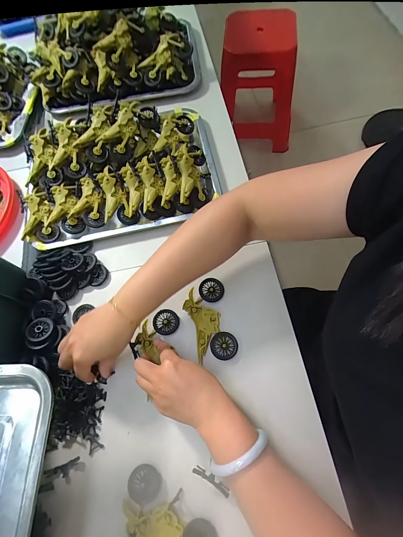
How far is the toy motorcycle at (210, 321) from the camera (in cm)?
38.6
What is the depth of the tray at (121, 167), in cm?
45.8
